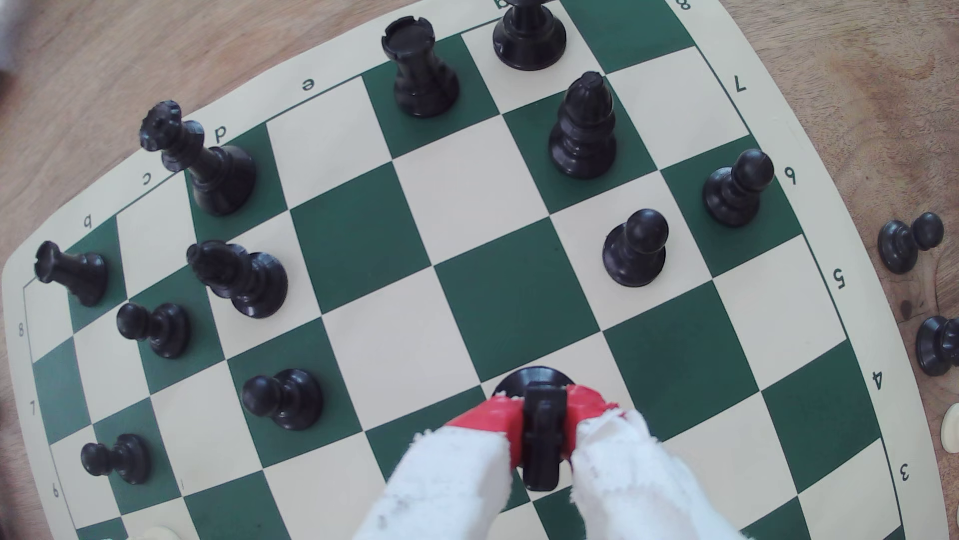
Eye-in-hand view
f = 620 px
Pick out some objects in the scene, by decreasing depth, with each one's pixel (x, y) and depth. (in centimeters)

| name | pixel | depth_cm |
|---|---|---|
| black chess pawn | [528, 37] | 18.2 |
| black chess pawn | [223, 179] | 18.0 |
| black chess pawn | [425, 86] | 17.9 |
| black chess pawn | [85, 275] | 17.9 |
| black chess pawn | [167, 329] | 17.5 |
| black chess pawn | [255, 284] | 17.3 |
| black chess pawn | [731, 196] | 17.1 |
| black chess pawn | [899, 244] | 16.7 |
| black chess pawn | [634, 252] | 16.7 |
| black chess pawn | [130, 456] | 16.6 |
| black chess pawn | [292, 398] | 16.6 |
| black chess pawn | [582, 141] | 16.5 |
| black chess pawn | [937, 345] | 15.9 |
| green and white chessboard | [643, 216] | 15.2 |

